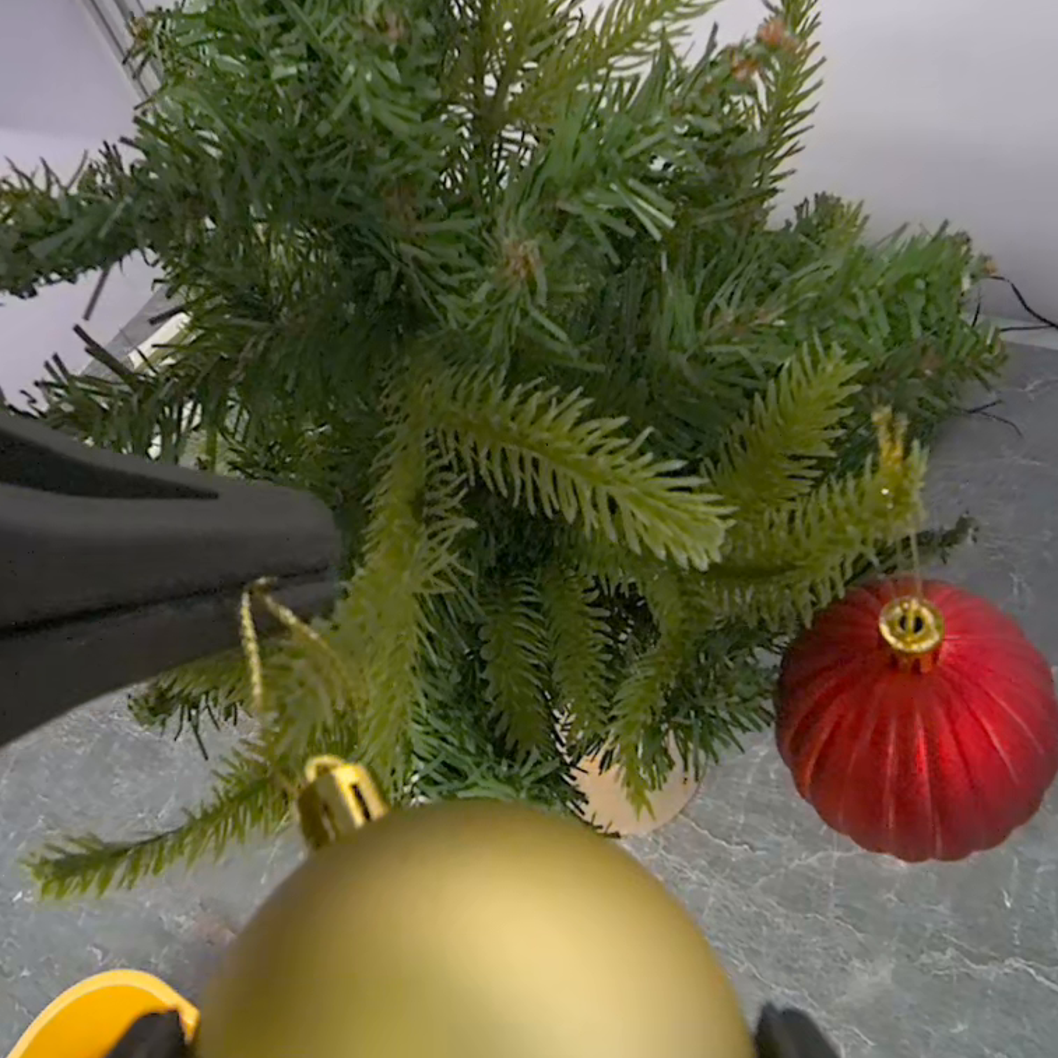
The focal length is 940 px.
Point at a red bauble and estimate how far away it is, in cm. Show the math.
Position in the image: (917, 713)
Endpoints: (919, 582), (919, 860)
Size in pixels = 860 − 582 = 278 px
Physical size ≈ 5.4 cm
Distance = focal length × physical size ÷ size in pixels = 940 × 5.4 ÷ 278 = 18.3 cm
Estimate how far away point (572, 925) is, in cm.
8.0
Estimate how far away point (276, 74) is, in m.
0.201
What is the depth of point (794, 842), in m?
0.400
